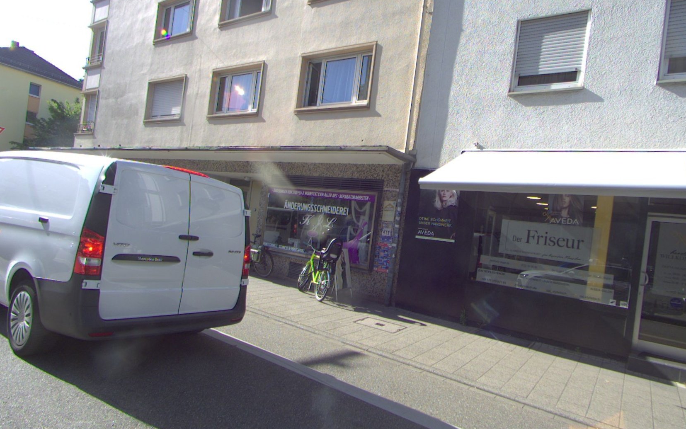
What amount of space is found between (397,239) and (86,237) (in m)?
6.01

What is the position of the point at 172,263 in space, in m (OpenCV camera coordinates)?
(-1.60, 0.45, 3.93)

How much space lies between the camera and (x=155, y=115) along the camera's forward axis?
1512 cm

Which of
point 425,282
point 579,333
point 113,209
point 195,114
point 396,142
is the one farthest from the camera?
point 195,114

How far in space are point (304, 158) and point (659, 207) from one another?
696 centimetres

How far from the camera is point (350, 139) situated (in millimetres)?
9535

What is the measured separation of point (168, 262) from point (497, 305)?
555 centimetres

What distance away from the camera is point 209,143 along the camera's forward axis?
41.8ft

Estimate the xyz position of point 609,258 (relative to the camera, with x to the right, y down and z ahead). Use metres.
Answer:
(4.26, 0.68, 6.28)

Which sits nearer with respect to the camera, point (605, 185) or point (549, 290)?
point (605, 185)

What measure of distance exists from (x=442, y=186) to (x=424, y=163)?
2.38 meters

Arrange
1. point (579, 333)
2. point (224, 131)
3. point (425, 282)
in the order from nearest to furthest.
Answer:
point (579, 333)
point (425, 282)
point (224, 131)

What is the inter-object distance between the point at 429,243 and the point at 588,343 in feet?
10.5

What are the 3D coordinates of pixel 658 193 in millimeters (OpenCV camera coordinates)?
(3601, -229, 4476)

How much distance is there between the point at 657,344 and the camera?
7.01 meters

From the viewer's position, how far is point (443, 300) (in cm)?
777

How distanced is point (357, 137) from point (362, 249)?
251 centimetres

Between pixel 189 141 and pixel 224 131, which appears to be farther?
pixel 189 141

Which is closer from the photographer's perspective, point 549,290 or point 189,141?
point 549,290

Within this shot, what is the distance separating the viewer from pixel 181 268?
13.3ft

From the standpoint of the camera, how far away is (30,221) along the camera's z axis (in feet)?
13.1

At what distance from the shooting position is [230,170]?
39.5 feet

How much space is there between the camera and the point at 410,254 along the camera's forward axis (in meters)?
8.27
